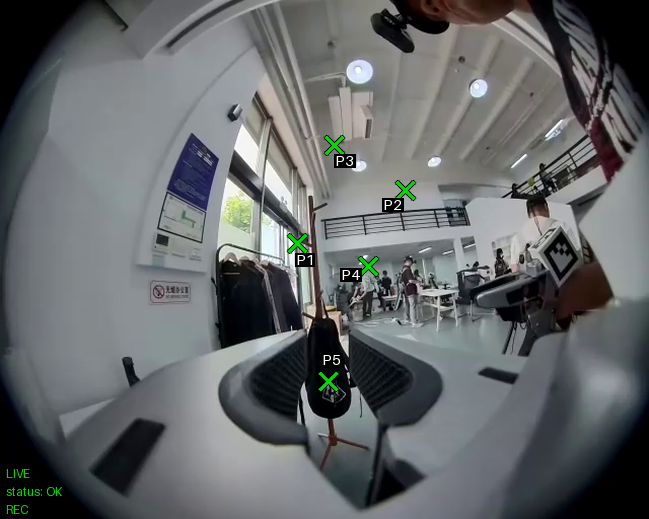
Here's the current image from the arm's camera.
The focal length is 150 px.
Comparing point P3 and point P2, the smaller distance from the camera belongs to point P3.
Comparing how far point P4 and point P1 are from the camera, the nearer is point P1.
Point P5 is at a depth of 0.55 meters.
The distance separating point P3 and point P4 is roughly 4.46 meters.
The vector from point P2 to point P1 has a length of 4.70 meters.
